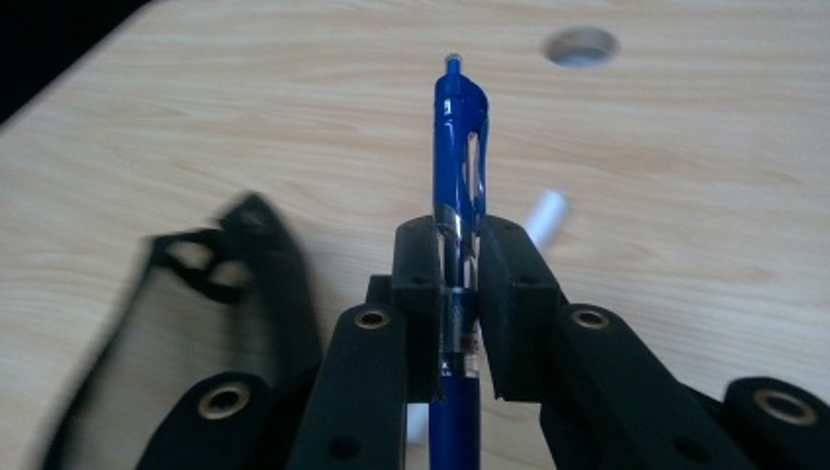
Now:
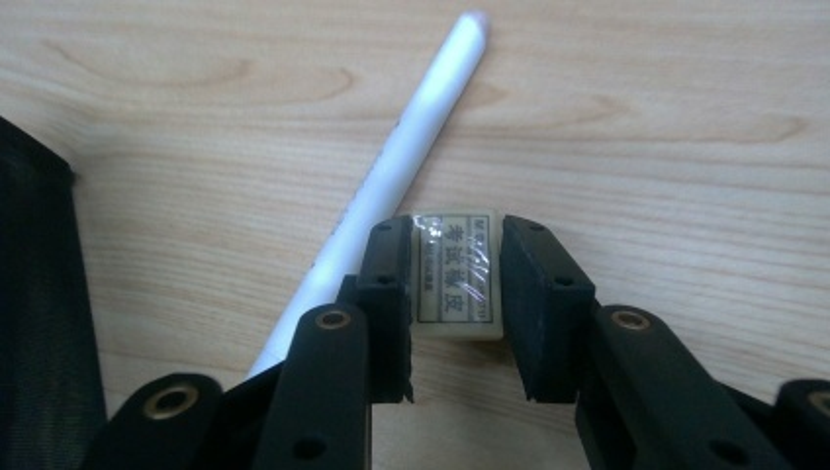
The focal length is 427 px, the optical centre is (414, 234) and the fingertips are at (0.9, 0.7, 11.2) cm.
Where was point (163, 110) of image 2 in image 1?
[361, 230]
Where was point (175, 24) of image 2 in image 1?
[368, 177]
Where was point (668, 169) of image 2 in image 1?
[679, 293]
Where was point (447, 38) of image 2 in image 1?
[539, 201]
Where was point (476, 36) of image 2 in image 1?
[560, 204]
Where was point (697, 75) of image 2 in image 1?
[699, 236]
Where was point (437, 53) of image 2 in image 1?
[533, 210]
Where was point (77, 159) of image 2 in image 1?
[307, 254]
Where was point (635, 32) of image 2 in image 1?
[657, 205]
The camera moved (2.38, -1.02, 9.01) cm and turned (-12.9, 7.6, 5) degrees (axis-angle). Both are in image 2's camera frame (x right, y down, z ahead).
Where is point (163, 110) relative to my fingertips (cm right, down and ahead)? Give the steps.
In image 1: (361, 230)
Lens distortion: small
Corrected for the turn = (361, 230) rotated by (12.9, -7.6, -5) degrees = (295, 138)
Disparity in x = 295 - 163 = 132 px
Pixels from centre = 295 - 414 = -119 px
Depth = (focal length · move right - pixels from centre · move ahead) / disparity = (427 · 2.38 - (-119) · 9.01) / 132 = (1016.26 - (-1072.19)) / 132 = 2088.45 / 132 = 15.8 cm
Right of the camera = (x - centre x) · depth / focal length = (163 - 414) · 15.8 / 427 = -9.3 cm
Down from the camera = (y - centre y) · depth / focal length = (110 - 234) · 15.8 / 427 = -4.6 cm
Offset = (right, down, depth) - fingertips = (-9.3, -4.6, 15.8) - (0.9, 0.7, 11.2) = (-10.2, -5.3, 4.6) cm
Would the fingertips close on that exact spot? no
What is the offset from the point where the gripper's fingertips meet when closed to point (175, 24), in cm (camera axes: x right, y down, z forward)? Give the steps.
In image 1: (368, 177)
Lens distortion: small
Corrected for the turn = (368, 177) rotated by (12.9, -7.6, -5) degrees = (295, 79)
Disparity in x = 295 - 175 = 120 px
Pixels from centre = 295 - 414 = -119 px
Depth = (focal length · move right - pixels from centre · move ahead) / disparity = (427 · 2.38 - (-119) · 9.01) / 120 = (1016.26 - (-1072.19)) / 120 = 2088.45 / 120 = 17.4 cm
Right of the camera ≈ -9.9 cm
Down from the camera ≈ -8.7 cm
Offset = (right, down, depth) - fingertips = (-9.9, -8.7, 17.4) - (0.9, 0.7, 11.2) = (-10.8, -9.4, 6.2) cm
Would the fingertips close on that exact spot? no
